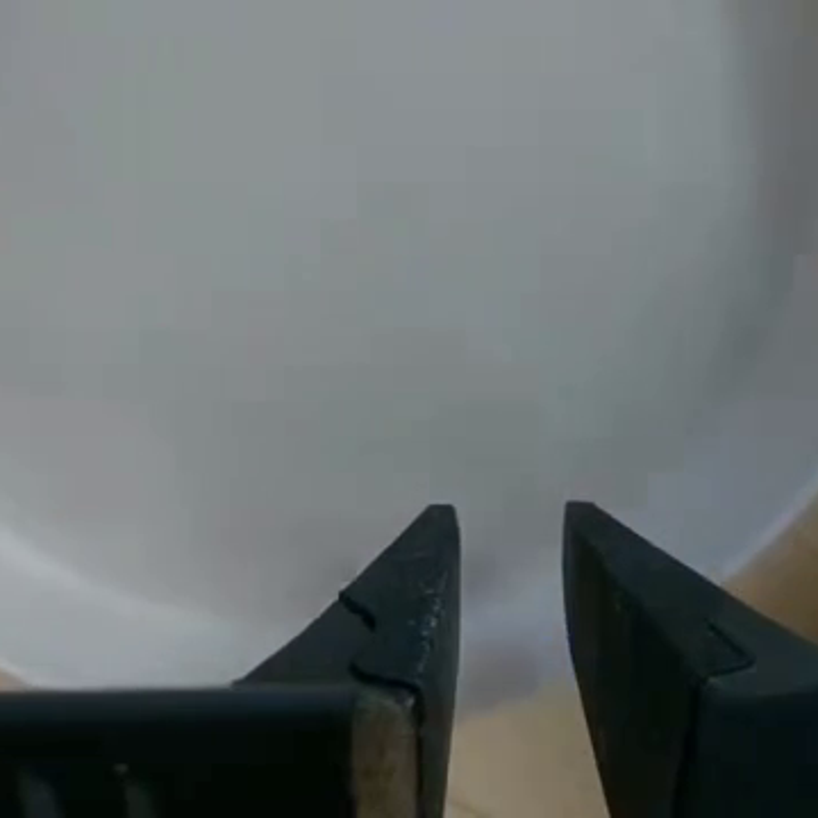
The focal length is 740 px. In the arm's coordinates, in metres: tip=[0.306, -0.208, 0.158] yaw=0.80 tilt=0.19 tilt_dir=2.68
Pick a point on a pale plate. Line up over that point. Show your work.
Pale plate: at (319, 253)
Where the gripper would land: (509, 493)
Offset right in the image ≈ -0.033 m
Offset up in the image ≈ 0.042 m
Image right, in the arm's axes = (cos(yaw), sin(yaw)) = (cos(0.80), sin(0.80)) = (0.697, 0.717)
Image up, in the arm's axes = (-sin(yaw), cos(yaw)) = (-0.717, 0.697)
Move = offset right × image right + offset up × image up = -0.033 × (0.697, 0.717) + 0.042 × (-0.717, 0.697) = (-0.053, 0.006) m
Target = tip + move = (0.306, -0.208) + (-0.053, 0.006) = (0.253, -0.202) m
Length of the move = √((-0.053)² + 0.006²) = 0.053 m
Lined up to begin with (within 0.02 m)? 0.053 ≥ 0.02, so no
